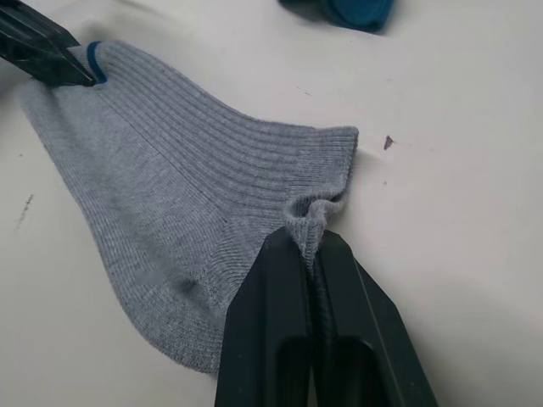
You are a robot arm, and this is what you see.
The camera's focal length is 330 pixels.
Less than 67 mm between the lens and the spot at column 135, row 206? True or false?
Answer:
false
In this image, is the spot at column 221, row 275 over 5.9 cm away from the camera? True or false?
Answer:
true
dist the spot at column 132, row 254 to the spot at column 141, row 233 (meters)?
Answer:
0.009 m
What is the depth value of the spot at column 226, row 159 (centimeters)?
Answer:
12.0 cm
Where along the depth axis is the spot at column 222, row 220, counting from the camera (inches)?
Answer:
4.3 in
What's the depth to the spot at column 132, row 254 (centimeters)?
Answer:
10.4 cm
